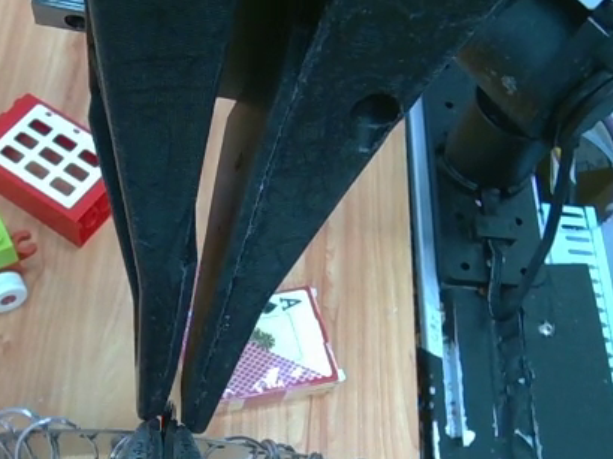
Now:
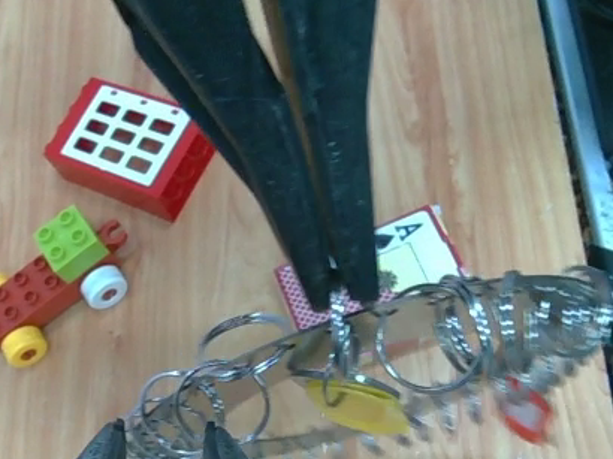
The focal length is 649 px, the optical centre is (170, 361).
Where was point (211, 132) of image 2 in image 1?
moved
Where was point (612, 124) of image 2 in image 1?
[446, 258]
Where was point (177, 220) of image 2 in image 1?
[83, 246]
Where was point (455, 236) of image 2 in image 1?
[323, 317]
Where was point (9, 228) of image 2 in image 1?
out of view
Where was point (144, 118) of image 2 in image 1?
[74, 146]
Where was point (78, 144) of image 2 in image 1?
[4, 151]
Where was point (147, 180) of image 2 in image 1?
[68, 202]
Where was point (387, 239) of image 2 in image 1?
[272, 307]
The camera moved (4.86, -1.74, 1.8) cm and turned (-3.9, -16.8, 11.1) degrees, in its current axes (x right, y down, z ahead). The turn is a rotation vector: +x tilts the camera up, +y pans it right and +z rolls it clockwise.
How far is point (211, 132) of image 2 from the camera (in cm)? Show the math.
In image 1: it moved, so can't triangulate
Depth ≈ 13.7 cm
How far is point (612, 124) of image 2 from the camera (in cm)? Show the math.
In image 1: (446, 258)
Lens distortion: too large to triangulate
Depth ≈ 34.1 cm
